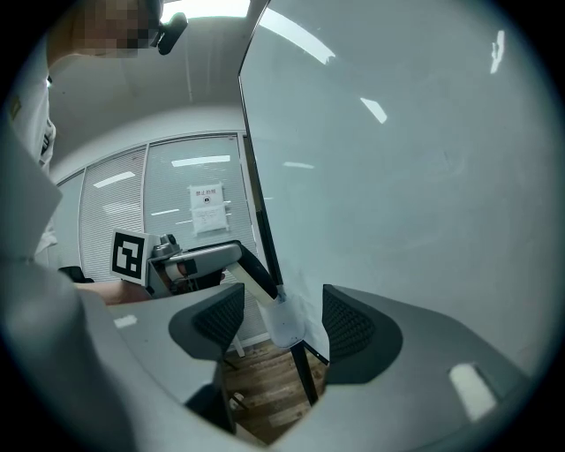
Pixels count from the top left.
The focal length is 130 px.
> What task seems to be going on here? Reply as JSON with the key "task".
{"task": "using grippers to handle something at the edge of a whiteboard"}
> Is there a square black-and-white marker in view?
Yes, there is a square black-and-white marker on the left side.
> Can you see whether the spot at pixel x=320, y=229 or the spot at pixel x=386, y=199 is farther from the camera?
spot at pixel x=320, y=229
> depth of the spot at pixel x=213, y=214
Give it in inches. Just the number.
45.4
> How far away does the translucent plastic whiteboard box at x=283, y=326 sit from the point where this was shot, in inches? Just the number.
7.4
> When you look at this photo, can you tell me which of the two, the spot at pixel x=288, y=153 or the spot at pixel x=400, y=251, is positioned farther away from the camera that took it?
spot at pixel x=288, y=153
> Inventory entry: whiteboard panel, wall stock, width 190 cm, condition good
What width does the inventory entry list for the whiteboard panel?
190 cm
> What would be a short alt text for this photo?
Gripper's view beside a large whiteboard
